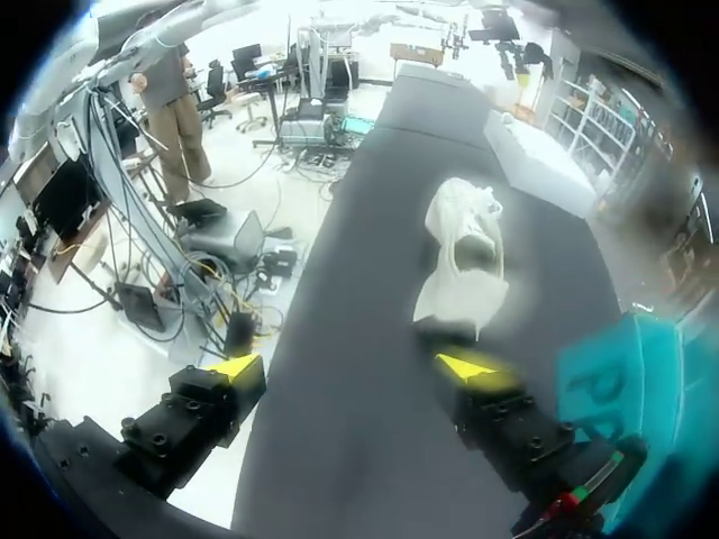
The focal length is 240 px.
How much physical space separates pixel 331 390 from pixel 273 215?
1.425 m

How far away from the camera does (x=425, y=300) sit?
27.9 cm

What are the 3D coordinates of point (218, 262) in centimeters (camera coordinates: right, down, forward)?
(-62.0, -4.8, 98.0)

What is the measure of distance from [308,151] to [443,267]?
6.544ft

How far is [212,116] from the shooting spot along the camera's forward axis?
8.842ft

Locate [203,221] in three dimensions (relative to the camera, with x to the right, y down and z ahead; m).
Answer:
(-0.726, -0.250, 0.985)

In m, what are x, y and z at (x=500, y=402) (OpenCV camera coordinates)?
(0.051, 0.045, 0.061)

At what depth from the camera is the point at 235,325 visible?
0.931m

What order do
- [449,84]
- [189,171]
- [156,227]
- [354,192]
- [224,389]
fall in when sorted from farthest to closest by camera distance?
[189,171]
[449,84]
[156,227]
[354,192]
[224,389]

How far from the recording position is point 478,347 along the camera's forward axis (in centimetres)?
26.1

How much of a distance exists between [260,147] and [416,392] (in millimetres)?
2504

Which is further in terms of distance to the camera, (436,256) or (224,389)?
(436,256)

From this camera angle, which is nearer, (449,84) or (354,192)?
(354,192)

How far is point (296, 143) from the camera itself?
1.844 m

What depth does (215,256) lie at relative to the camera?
0.970 meters

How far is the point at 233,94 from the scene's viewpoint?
9.390 ft

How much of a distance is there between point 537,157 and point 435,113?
48.5 cm

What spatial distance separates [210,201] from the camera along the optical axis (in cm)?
86.4

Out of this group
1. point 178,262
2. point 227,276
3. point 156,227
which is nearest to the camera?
point 156,227

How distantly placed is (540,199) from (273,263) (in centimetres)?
106.8

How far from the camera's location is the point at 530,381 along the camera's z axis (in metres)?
0.229

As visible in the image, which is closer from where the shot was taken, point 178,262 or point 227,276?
point 178,262

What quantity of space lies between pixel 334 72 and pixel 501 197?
4431mm
